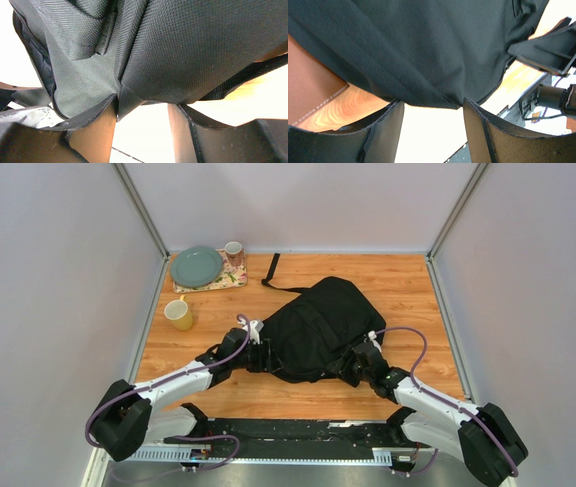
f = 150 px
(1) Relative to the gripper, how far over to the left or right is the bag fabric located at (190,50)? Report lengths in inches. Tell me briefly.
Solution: Close to 1.2 in to the right.
